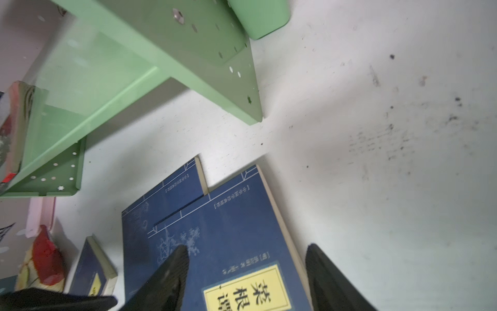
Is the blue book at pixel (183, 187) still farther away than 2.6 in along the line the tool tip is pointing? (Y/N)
Y.
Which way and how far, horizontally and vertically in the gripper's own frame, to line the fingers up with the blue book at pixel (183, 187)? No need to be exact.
3 in to the left, 2 in down.
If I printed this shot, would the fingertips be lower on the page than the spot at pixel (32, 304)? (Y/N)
N.
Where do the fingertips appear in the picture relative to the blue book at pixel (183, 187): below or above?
Below.
